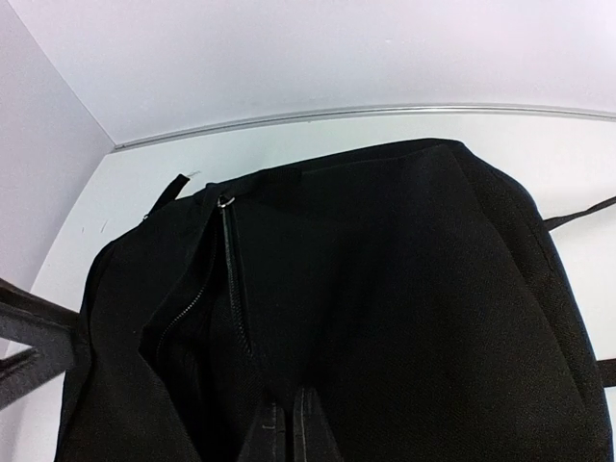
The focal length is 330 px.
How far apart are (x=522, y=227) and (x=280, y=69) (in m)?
0.407

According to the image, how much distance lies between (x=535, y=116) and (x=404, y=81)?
19.2 cm

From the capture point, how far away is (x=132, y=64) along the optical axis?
1.566 ft

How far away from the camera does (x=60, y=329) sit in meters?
0.095

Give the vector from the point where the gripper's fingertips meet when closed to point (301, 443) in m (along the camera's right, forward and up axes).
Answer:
(-0.002, -0.031, 0.005)

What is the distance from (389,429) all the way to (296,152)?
0.369 meters

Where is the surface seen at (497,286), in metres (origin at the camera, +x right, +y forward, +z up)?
(0.094, 0.138, -0.026)

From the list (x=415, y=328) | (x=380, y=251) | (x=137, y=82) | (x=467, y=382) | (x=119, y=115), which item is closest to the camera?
(x=467, y=382)

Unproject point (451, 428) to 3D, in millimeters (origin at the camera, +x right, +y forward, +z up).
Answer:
(61, 109, -80)

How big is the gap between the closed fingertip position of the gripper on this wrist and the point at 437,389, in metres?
0.065

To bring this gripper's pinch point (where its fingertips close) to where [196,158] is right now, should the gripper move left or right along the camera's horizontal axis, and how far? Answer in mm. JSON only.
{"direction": "left", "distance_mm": 166}

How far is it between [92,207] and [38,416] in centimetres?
37.2

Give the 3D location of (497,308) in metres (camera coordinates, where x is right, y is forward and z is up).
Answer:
(0.090, 0.132, -0.035)

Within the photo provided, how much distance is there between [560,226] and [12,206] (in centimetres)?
81.5

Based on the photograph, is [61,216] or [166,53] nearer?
[166,53]

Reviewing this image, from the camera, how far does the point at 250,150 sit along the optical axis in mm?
464

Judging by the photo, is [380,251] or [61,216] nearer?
[380,251]

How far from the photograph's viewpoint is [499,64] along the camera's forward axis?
0.352 metres

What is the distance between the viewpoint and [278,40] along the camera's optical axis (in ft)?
1.345

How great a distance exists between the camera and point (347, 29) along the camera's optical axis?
1.230ft

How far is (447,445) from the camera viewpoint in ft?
0.347

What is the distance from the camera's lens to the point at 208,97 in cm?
51.8

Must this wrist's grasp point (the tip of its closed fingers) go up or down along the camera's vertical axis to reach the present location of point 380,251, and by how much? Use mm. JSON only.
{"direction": "up", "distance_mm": 41}

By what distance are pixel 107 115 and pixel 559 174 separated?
2.580 ft

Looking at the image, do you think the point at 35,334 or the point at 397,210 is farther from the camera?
the point at 397,210

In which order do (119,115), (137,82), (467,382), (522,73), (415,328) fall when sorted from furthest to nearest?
(119,115) → (137,82) → (522,73) → (415,328) → (467,382)

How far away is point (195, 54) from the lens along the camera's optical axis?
1.471ft
